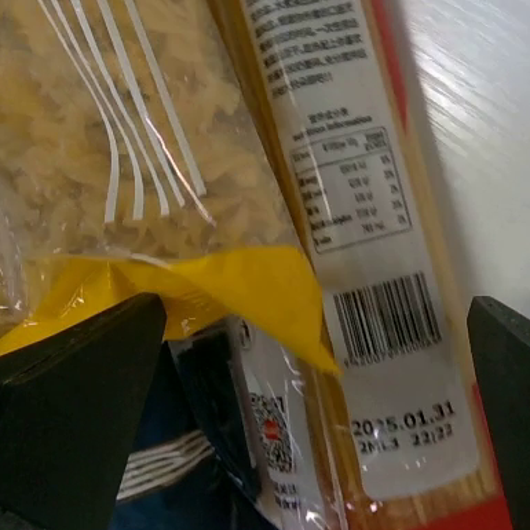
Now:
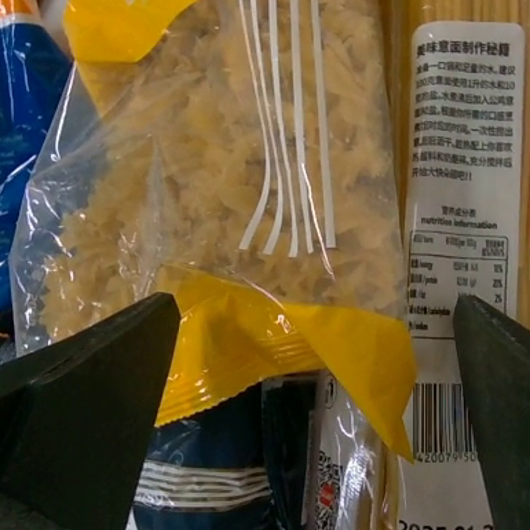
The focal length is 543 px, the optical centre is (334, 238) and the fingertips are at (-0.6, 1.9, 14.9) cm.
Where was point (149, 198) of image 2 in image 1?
out of view
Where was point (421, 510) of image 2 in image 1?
[369, 407]
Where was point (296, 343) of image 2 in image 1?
[196, 299]
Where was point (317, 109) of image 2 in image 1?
[143, 53]
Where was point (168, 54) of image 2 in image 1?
out of view
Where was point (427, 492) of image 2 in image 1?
[370, 391]
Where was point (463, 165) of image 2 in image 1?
[319, 68]
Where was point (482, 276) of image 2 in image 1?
[372, 171]
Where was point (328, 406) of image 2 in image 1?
[247, 349]
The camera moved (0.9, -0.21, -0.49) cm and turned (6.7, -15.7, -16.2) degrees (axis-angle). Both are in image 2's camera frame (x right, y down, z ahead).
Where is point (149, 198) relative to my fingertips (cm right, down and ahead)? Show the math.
Same point in image 1: out of view, so can't triangulate
Estimated depth ≈ 17.1 cm
Right of the camera = (x − centre x) × depth ÷ focal length = (149 − 334) × 17.1 ÷ 543 = -5.8 cm
Down from the camera = (y − centre y) × depth ÷ focal length = (198 − 238) × 17.1 ÷ 543 = -1.3 cm
From the fingertips = (right, down, depth) − fingertips = (-5.8, -1.3, 17.1) − (-0.6, 1.9, 14.9) = (-5.2, -3.2, 2.2) cm
Between the fingers? no
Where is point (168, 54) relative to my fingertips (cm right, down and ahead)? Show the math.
Same point in image 1: out of view, so can't triangulate
Estimated depth ≈ 17.9 cm
Right of the camera = (x − centre x) × depth ÷ focal length = (168 − 334) × 17.9 ÷ 543 = -5.5 cm
Down from the camera = (y − centre y) × depth ÷ focal length = (54 − 238) × 17.9 ÷ 543 = -6.1 cm
From the fingertips = (right, down, depth) − fingertips = (-5.5, -6.1, 17.9) − (-0.6, 1.9, 14.9) = (-4.9, -8.0, 3.0) cm
Between the fingers? no
